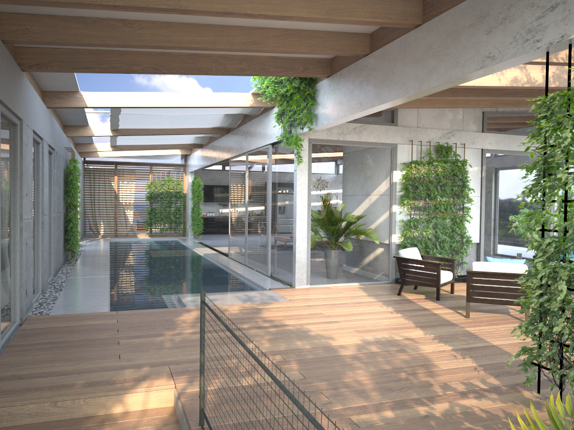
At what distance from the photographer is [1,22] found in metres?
4.93

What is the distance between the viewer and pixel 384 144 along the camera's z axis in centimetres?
930

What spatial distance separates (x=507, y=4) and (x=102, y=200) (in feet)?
61.8

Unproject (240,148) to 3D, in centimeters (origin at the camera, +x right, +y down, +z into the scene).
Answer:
(-118, -168, 1250)

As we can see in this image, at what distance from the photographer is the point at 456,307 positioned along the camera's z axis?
7332mm

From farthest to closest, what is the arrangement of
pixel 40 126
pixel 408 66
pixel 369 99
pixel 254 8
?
1. pixel 40 126
2. pixel 369 99
3. pixel 408 66
4. pixel 254 8

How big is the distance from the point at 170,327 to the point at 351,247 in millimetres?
4199

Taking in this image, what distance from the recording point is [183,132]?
1345 centimetres

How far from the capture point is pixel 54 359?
470cm

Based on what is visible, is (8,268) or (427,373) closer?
(427,373)

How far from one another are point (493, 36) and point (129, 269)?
9441 millimetres

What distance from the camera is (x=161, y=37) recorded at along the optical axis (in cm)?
545

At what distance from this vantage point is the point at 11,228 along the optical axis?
18.8 ft

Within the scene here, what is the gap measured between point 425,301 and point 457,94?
341 centimetres

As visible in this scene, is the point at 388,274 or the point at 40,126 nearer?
the point at 40,126

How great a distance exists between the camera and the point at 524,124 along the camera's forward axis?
1046cm

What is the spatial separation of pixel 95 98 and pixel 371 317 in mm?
6059

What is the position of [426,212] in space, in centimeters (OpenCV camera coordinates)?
(269, -5, 955)

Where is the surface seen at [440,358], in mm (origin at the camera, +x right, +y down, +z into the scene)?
(1504, 1410, 4875)

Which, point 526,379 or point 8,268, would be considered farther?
point 8,268

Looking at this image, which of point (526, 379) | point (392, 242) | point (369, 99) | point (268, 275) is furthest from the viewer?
point (268, 275)

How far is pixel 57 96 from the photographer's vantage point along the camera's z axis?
8575 mm

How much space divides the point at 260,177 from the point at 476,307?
537cm
